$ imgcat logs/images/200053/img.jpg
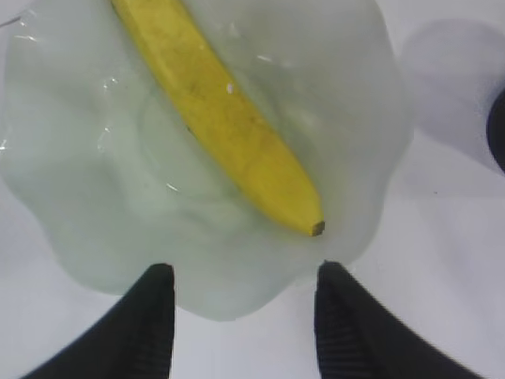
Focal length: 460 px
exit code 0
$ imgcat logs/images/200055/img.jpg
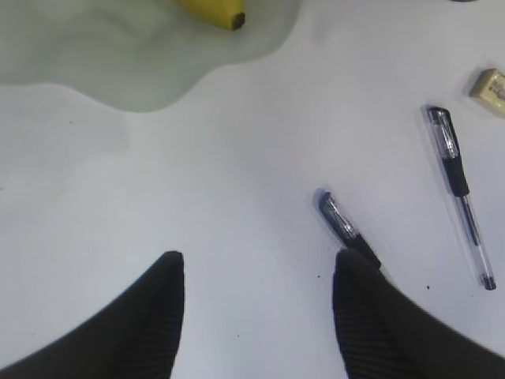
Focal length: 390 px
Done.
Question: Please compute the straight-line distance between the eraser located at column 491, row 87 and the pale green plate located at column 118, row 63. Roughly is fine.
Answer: 24 centimeters

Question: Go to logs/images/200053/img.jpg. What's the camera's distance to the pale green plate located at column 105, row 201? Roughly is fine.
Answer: 27 centimeters

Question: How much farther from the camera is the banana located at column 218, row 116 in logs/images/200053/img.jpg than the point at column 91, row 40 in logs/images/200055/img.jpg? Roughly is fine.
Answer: 3 centimeters

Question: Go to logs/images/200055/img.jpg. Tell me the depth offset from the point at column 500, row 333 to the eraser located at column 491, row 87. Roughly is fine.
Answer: -5 centimeters

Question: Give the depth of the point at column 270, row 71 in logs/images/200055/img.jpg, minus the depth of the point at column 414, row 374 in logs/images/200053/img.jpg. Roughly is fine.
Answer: 18 centimeters

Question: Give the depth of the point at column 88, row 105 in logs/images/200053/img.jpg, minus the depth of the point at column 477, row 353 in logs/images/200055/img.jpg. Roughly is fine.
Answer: 21 centimeters

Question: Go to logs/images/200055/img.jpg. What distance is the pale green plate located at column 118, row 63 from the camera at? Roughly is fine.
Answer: 23 centimeters

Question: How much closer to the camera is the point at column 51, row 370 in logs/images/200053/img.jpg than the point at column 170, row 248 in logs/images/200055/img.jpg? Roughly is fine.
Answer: 19 centimeters

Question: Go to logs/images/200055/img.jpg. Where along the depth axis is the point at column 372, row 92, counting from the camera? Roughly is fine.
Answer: 26 centimeters

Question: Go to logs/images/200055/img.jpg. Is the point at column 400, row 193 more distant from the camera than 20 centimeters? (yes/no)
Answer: yes

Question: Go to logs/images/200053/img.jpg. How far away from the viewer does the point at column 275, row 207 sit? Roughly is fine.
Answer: 25 centimeters

